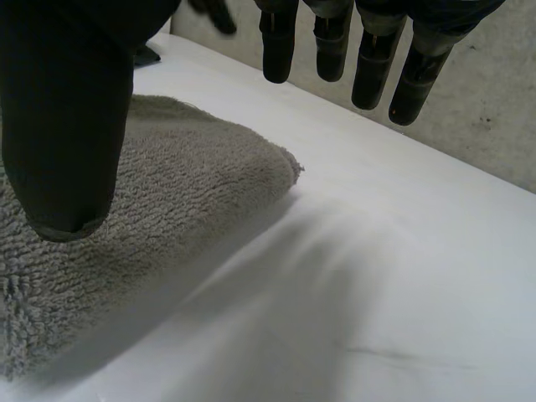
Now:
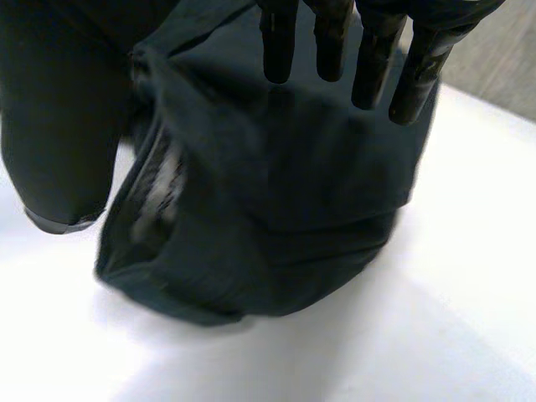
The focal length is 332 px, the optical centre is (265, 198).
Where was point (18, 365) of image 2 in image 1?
out of view
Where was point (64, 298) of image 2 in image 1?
out of view
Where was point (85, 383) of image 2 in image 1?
out of view
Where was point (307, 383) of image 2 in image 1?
out of view
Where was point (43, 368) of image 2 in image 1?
out of view
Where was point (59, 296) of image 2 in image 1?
out of view
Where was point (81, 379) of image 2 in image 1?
out of view
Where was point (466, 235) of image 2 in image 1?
hidden
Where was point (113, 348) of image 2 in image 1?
out of view
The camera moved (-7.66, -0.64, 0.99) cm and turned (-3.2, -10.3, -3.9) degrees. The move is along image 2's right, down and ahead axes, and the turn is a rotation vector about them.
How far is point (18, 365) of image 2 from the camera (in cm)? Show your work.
In image 1: out of view, so can't triangulate
Depth by eye ~ 23.9 cm
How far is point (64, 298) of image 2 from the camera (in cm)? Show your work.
In image 1: out of view, so can't triangulate
Depth by eye ~ 27.5 cm
